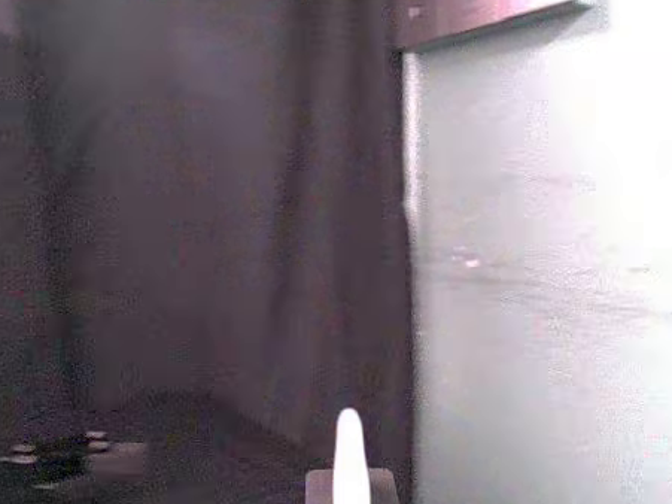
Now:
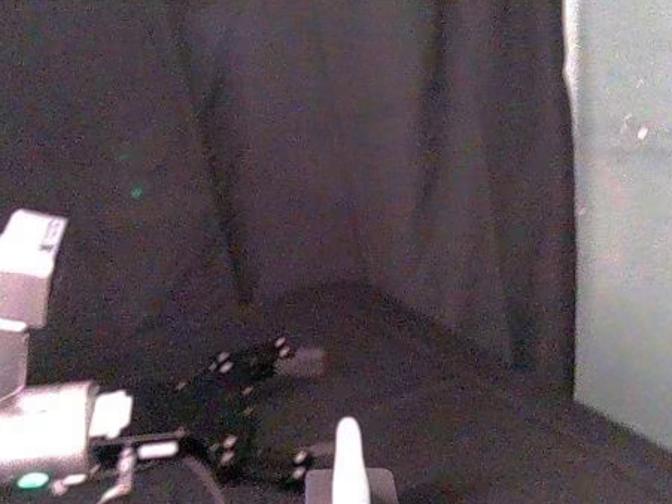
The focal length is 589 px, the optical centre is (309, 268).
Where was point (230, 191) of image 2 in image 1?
[71, 288]
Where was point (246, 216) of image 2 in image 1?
[87, 317]
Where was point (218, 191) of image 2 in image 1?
[58, 287]
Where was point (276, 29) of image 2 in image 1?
[138, 132]
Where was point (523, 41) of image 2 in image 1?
[371, 171]
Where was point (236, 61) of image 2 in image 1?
[93, 157]
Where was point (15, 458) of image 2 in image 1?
out of view
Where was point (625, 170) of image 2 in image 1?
[458, 295]
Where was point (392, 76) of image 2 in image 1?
[250, 190]
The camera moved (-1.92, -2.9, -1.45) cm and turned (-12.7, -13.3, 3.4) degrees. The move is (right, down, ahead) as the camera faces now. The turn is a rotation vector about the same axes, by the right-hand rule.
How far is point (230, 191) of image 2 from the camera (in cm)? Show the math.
In image 1: (71, 288)
Lens distortion: small
With the camera's turn undone = (71, 288) rotated by (12.7, 13.3, -3.4) degrees = (215, 168)
Disparity in y = 168 - 191 = -23 px
Pixels from centre = 168 - 268 = -100 px
Depth = (focal length * move down - pixels from centre * move ahead) / disparity = (589 * (-2.9) - (-100) * (-1.45)) / (-23) = (-1708.1 - 145) / (-23) = -1853.1 / (-23) = 80.6 cm
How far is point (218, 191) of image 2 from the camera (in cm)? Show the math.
In image 1: (58, 287)
Lens distortion: small
With the camera's turn undone = (58, 287) rotated by (12.7, 13.3, -3.4) degrees = (203, 168)
Disparity in y = 168 - 191 = -23 px
Pixels from centre = 168 - 268 = -100 px
Depth = (focal length * move down - pixels from centre * move ahead) / disparity = (589 * (-2.9) - (-100) * (-1.45)) / (-23) = (-1708.1 - 145) / (-23) = -1853.1 / (-23) = 80.6 cm
